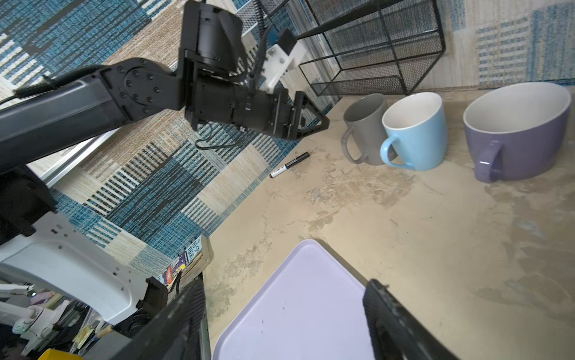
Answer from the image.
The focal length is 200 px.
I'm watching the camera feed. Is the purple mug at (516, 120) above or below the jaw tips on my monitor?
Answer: Above
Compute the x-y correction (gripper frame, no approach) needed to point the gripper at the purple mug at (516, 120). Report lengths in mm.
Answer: Right by 326 mm and up by 27 mm
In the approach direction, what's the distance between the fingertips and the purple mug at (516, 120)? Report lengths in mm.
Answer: 219 mm
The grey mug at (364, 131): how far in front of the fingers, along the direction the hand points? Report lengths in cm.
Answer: 31.3 cm
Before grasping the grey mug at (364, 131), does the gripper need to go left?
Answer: Nope
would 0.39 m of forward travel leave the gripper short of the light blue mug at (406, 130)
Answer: Nope
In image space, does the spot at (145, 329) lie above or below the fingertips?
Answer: Below
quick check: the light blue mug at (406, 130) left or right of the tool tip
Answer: Right
